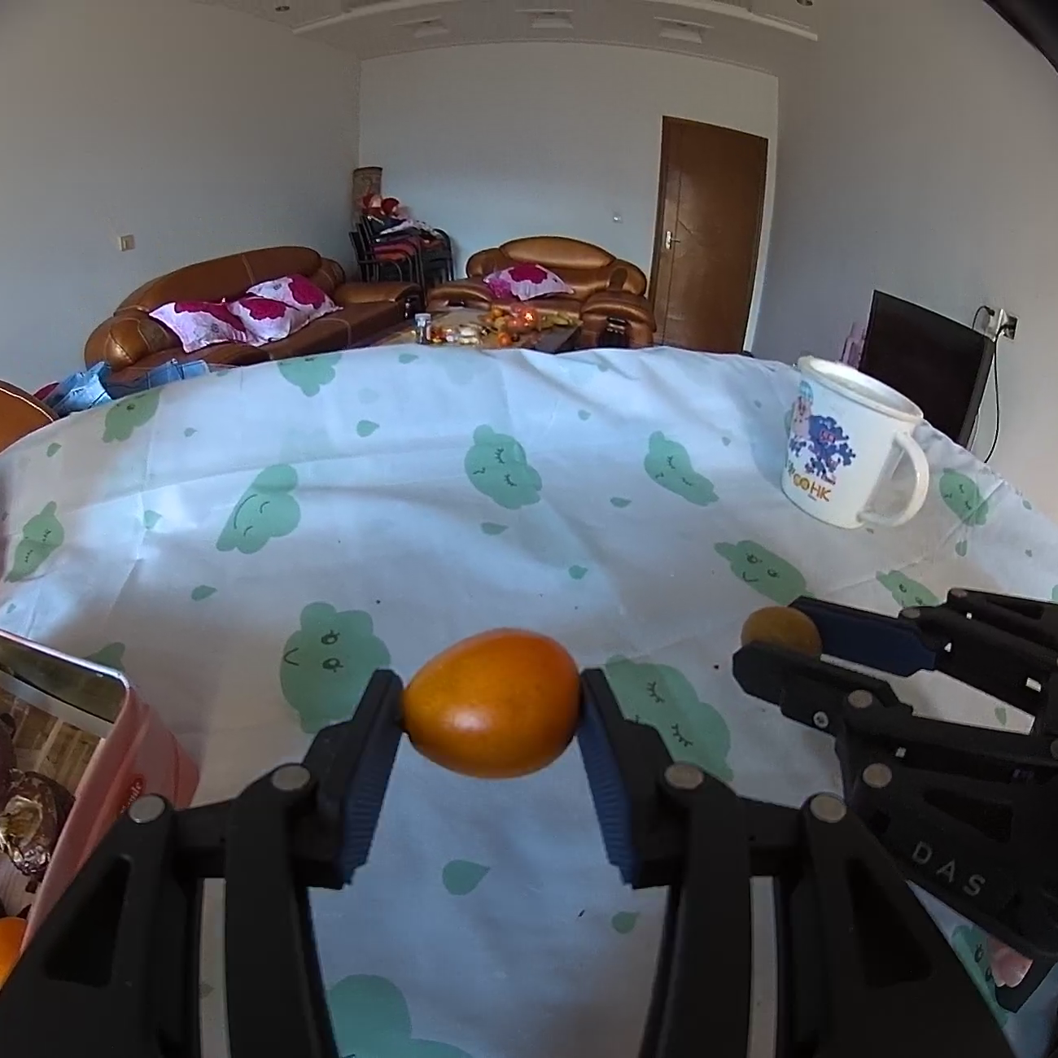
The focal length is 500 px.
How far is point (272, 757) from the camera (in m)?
0.150
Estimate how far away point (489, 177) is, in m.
3.211
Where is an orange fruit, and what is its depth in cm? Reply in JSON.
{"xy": [492, 704], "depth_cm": 9.6}
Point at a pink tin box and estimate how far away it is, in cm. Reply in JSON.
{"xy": [93, 781], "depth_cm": 9.0}
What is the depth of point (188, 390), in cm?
28.0
